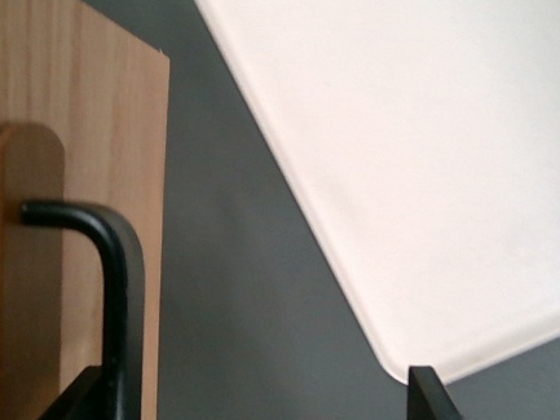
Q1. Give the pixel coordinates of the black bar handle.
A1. [118, 321]

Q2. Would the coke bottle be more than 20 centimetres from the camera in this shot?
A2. I don't see any coke bottle in this image.

